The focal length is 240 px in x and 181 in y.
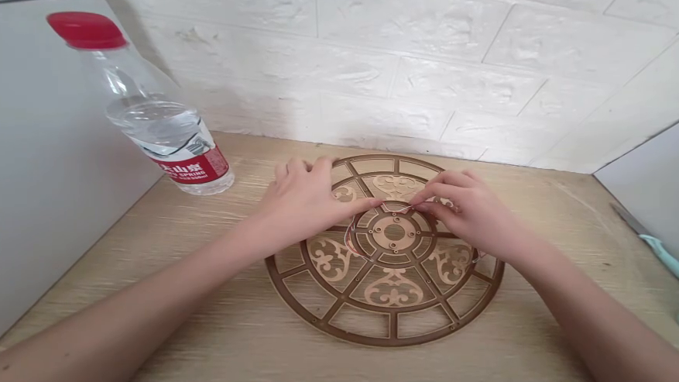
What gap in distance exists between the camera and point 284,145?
0.447 m

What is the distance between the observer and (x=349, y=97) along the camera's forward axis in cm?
35.6

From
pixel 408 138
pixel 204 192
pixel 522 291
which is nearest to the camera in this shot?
pixel 522 291

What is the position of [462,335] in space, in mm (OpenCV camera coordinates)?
(116, 181, 217)

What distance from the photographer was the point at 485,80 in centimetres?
29.7

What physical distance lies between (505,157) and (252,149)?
0.451 metres

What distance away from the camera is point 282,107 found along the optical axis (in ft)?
1.279

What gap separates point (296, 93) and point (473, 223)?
13.02 inches

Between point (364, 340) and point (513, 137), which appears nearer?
point (364, 340)

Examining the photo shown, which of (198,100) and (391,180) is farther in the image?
(198,100)

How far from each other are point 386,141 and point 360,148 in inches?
1.93

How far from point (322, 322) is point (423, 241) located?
13.9 cm

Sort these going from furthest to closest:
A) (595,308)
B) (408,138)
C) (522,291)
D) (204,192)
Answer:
(408,138) > (204,192) > (522,291) > (595,308)

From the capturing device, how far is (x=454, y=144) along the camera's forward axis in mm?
405

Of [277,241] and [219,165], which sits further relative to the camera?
[219,165]

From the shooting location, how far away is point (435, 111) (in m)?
0.352

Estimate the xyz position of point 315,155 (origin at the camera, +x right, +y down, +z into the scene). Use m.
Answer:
(-0.036, -0.078, 0.413)

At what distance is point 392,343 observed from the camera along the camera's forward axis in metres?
0.215

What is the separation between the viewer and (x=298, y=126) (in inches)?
16.61

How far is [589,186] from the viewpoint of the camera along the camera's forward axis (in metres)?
0.380

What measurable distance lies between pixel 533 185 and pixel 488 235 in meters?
0.280

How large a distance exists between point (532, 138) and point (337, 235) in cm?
38.7

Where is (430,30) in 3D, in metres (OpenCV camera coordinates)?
(0.102, -0.240, 0.259)
